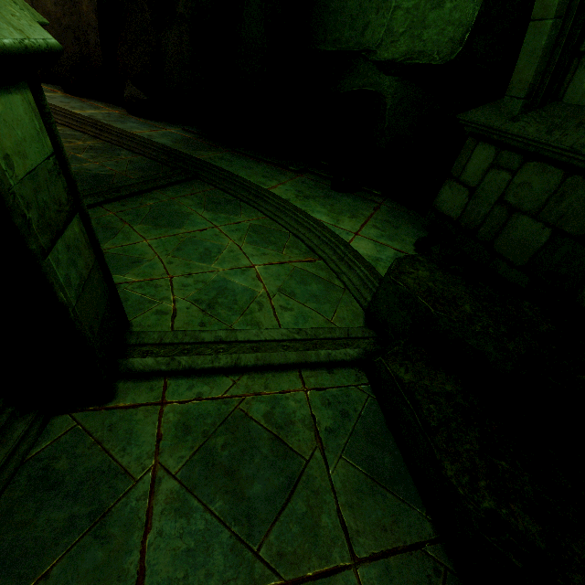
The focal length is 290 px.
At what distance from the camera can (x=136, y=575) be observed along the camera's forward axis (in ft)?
5.16

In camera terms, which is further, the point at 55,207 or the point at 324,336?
the point at 324,336

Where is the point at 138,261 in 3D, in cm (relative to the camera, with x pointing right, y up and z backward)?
(-194, 39, -369)

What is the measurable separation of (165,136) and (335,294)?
6570 mm

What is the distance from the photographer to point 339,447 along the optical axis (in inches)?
91.5

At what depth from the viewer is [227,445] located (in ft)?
7.13

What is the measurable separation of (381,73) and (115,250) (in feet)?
17.2

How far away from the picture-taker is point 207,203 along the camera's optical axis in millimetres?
5430

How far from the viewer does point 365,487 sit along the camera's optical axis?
2129 mm

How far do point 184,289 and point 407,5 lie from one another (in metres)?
5.12

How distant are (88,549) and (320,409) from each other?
5.60ft

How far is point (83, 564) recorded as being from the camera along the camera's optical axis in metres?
1.57

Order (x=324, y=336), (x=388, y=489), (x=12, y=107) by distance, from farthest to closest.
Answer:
(x=324, y=336), (x=388, y=489), (x=12, y=107)

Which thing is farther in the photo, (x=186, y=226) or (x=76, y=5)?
(x=76, y=5)

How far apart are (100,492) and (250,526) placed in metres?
0.96

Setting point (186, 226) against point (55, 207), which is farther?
point (186, 226)

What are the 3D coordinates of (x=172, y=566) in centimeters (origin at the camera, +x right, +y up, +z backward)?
(-67, -152, -162)

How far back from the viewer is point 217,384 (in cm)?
255

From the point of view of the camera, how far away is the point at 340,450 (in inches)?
90.9

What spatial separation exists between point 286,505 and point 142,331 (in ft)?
6.28

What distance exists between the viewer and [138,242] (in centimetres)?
402

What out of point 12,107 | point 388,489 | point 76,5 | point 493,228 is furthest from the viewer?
point 76,5

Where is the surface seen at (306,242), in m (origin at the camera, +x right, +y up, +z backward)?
(0.24, 0.83, -4.86)
